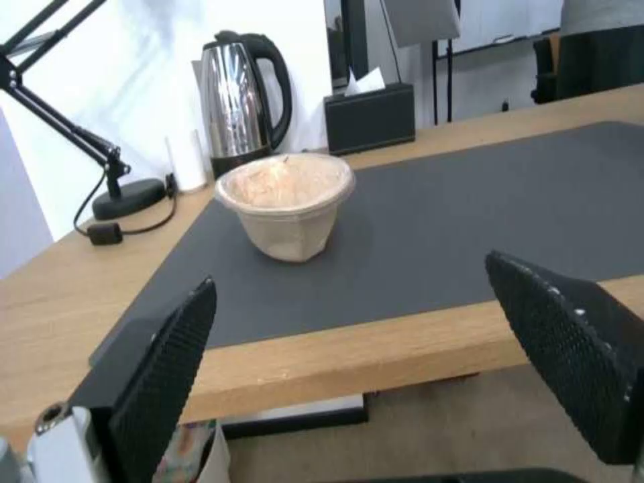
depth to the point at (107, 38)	0.828m
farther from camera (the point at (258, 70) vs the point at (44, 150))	The point at (44, 150)
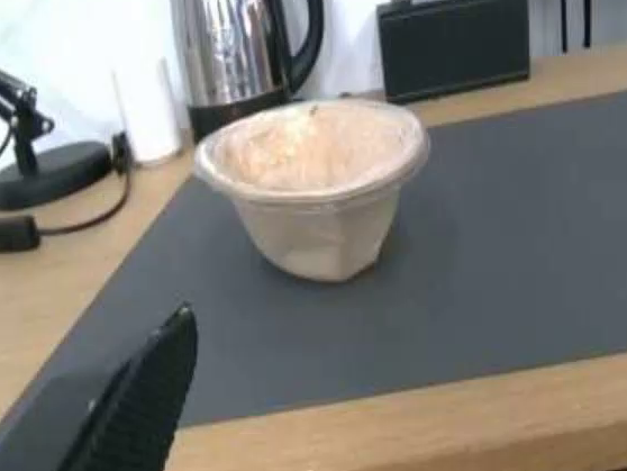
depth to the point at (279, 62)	0.790m
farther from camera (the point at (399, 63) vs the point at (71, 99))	The point at (71, 99)
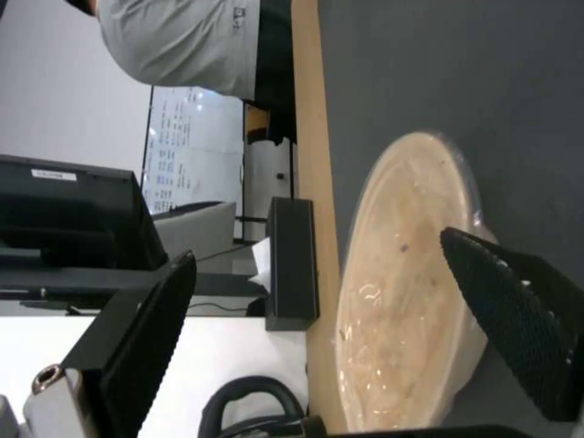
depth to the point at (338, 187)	0.541m
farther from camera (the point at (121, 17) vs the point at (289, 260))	The point at (121, 17)
